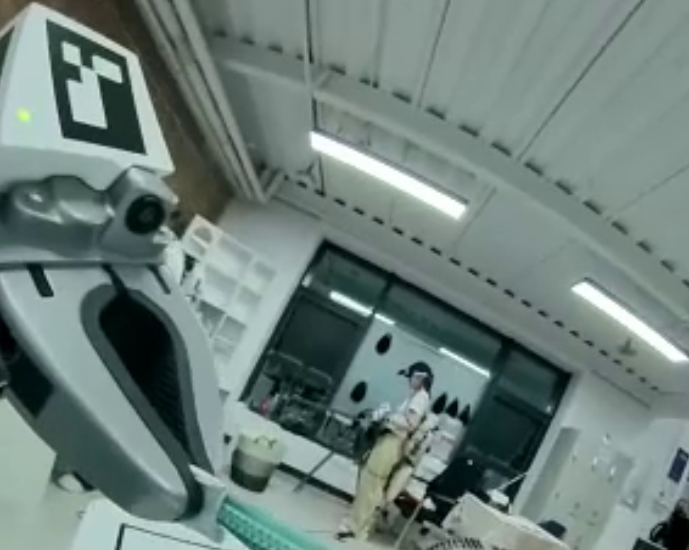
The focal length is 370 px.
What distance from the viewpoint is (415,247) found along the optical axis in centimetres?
420.1

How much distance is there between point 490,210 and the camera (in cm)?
298.3

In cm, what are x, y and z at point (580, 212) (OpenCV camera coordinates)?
(152.8, -49.8, 223.9)

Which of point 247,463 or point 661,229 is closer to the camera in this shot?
point 661,229

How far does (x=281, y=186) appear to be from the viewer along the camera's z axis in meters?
4.42

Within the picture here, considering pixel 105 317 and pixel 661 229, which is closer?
pixel 105 317

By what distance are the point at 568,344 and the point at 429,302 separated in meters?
1.72

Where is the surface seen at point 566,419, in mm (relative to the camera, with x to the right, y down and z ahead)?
(2411, 1449, 3324)

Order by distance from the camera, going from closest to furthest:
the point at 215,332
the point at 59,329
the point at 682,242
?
the point at 59,329
the point at 682,242
the point at 215,332

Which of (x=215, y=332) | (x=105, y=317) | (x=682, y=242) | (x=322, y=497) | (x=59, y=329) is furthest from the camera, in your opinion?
(x=215, y=332)

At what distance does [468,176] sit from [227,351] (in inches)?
110.08

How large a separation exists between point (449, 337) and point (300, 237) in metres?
2.05

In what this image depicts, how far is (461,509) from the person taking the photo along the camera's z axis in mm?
2405

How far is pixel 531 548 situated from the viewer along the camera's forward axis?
1.85 metres

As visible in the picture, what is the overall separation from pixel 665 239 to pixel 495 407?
8.554ft

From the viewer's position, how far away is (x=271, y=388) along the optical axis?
4.05m

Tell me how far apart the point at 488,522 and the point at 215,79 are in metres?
3.66

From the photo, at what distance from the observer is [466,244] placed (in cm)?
367.1

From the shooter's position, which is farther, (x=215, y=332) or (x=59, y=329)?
(x=215, y=332)

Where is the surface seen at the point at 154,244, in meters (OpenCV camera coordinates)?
(-0.085, -0.017, 0.166)

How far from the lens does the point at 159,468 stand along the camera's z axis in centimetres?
10.5

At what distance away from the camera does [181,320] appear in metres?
0.17

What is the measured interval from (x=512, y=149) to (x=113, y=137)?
101.10 inches
